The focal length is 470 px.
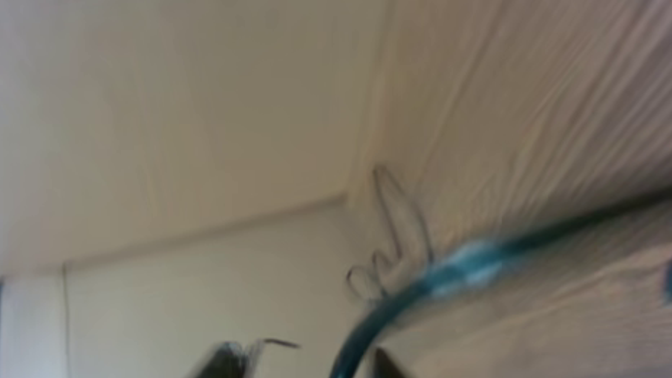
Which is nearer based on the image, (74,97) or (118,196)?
(74,97)

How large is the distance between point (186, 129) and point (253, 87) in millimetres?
121

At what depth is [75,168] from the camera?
667 millimetres

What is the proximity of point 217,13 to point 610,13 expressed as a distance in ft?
1.237

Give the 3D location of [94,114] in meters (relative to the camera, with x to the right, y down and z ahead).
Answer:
(-0.309, -0.095, 0.582)

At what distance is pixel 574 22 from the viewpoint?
32.2 cm

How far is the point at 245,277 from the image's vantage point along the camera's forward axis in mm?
1022

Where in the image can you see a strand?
(476, 257)

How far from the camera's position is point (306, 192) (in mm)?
998

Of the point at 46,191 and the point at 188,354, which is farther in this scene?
the point at 188,354

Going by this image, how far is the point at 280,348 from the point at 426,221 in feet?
1.570

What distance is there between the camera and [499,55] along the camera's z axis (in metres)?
0.408

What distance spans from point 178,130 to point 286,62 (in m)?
0.190

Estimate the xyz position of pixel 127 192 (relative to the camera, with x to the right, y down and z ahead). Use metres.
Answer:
(-0.353, 0.006, 0.773)

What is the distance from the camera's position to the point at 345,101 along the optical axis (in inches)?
29.10

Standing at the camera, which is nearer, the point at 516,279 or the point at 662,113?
the point at 662,113

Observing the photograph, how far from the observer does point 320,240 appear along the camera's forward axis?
1077 millimetres

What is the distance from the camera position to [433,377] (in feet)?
2.717
